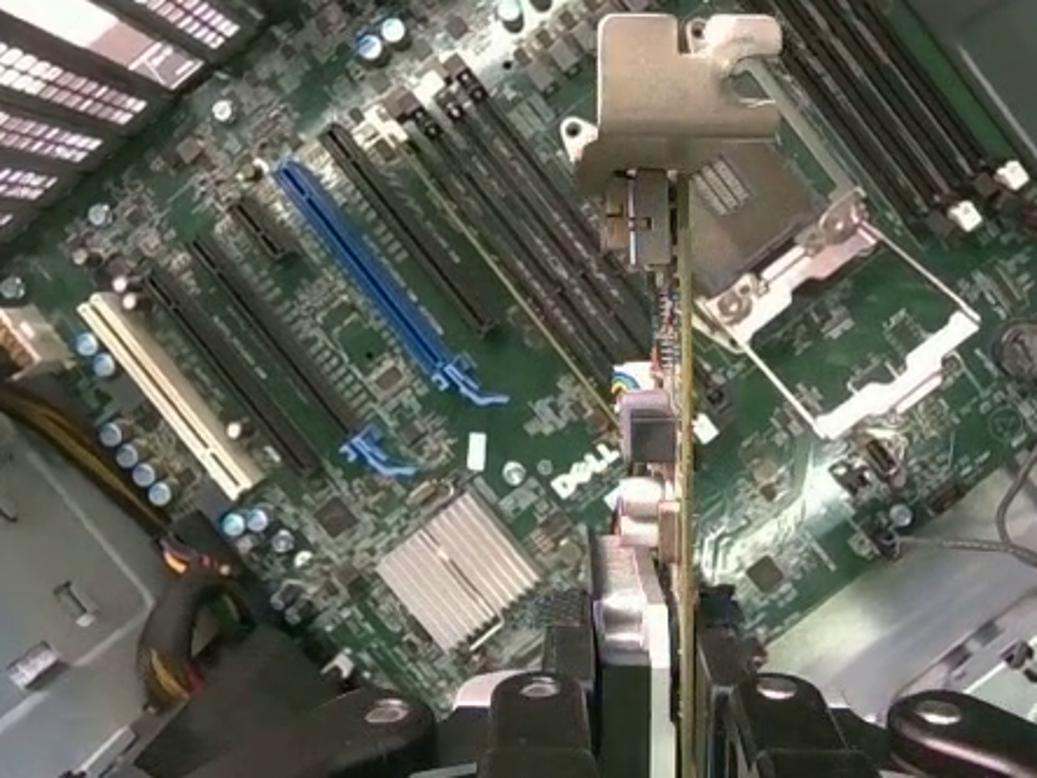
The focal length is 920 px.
To get to the finned silver heatsink, must the open CPU socket move right or left in the picture? Return JSON.
Answer:
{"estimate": "left"}
Is the finned silver heatsink less than 0.09 m wide from edge to edge? Return JSON.
Answer:
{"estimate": true}
The green motherboard seen at (545, 29) is the destination. Which way should the open CPU socket be pushed: left or right? Return JSON.
Answer:
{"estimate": "left"}
If the robot picked up the open CPU socket, which way would it have to carry it in the image to reach the finned silver heatsink, down or up? Return JSON.
Answer:
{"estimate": "down"}
